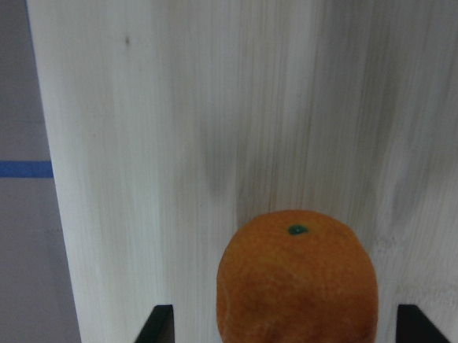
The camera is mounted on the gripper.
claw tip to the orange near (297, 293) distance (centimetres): 3.3
